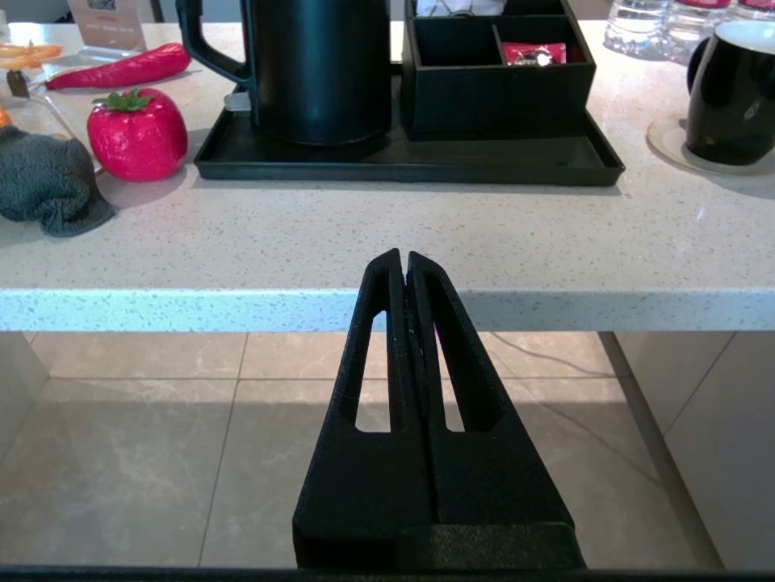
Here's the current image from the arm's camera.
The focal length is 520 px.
Would the toy tomato make it through a 2 in-wide passage? no
Compare the kettle handle at (234, 69) with the toy tomato: which one is closer to the camera? Use a full sentence. Of the kettle handle at (234, 69) and the toy tomato, the lower depth value goes to the toy tomato.
